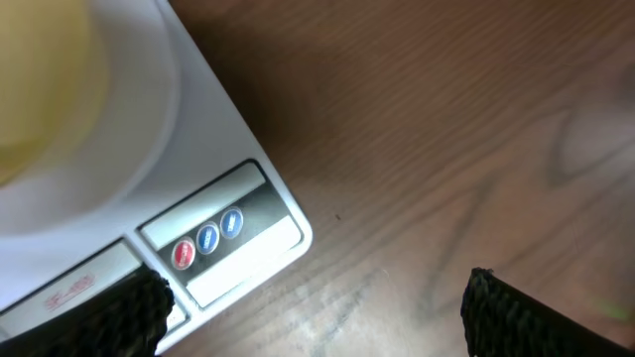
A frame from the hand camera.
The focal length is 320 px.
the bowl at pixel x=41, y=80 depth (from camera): 12.7 cm
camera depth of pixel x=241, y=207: 16.9 cm
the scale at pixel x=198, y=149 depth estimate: 16.0 cm
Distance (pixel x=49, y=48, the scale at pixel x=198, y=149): 6.9 cm
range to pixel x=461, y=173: 21.9 cm
